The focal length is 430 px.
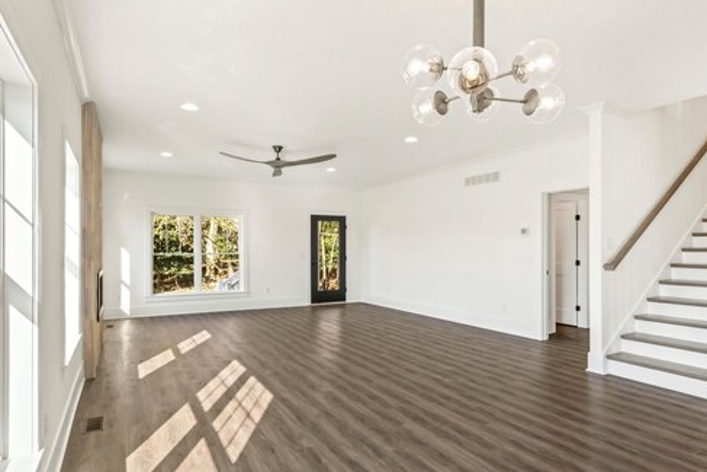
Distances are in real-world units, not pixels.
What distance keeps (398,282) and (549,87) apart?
737cm

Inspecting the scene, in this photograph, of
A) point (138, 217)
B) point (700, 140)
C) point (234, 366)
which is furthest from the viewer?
point (138, 217)

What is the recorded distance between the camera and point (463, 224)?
7741 millimetres

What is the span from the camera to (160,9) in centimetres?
277

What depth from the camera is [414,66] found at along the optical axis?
2338 millimetres

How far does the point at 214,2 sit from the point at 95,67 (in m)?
1.60

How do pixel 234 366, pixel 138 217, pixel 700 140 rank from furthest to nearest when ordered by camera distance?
pixel 138 217 > pixel 700 140 > pixel 234 366

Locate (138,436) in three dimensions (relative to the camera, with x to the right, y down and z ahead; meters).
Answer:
(-1.55, 1.45, 3.11)

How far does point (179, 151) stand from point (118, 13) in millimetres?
4034

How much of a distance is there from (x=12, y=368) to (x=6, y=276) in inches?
16.7

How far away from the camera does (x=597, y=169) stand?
4.75 m

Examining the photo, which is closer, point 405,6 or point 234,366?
point 405,6

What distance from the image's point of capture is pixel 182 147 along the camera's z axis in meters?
6.41

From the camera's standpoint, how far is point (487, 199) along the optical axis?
23.8 ft

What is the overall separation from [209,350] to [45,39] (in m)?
4.22

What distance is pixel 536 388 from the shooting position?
13.6ft

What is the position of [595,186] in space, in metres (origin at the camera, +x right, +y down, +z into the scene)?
(2.65, -0.54, 4.78)

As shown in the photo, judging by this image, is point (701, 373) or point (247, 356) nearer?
point (701, 373)

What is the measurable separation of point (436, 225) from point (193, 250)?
499cm

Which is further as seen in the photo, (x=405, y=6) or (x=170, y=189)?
(x=170, y=189)

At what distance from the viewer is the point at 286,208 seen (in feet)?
32.9

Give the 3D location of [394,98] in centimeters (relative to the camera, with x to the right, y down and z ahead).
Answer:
(41, -138, 437)

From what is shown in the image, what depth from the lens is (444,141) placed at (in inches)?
243
